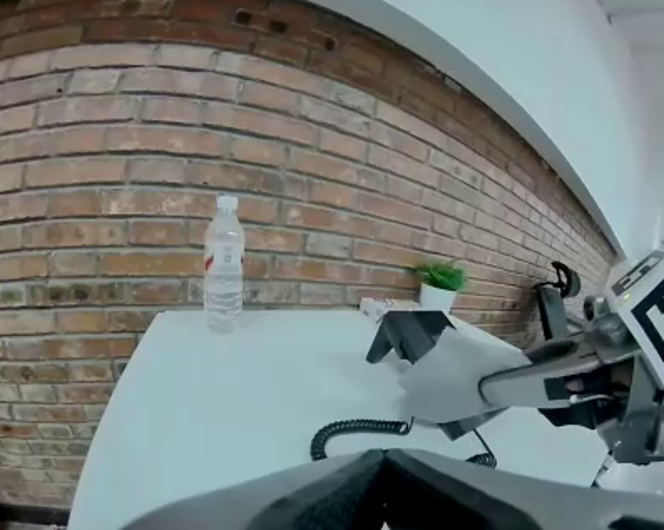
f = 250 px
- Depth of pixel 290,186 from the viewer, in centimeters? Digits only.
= 56.7
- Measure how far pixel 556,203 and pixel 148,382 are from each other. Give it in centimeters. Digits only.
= 157.6
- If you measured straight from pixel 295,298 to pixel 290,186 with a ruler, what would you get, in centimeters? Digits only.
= 25.3
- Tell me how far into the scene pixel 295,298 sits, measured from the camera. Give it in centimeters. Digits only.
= 60.9
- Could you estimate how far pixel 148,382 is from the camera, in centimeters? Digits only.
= 27.0
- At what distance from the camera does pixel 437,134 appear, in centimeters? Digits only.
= 67.3
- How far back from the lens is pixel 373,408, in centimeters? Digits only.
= 27.0
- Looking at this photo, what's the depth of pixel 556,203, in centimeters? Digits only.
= 98.1
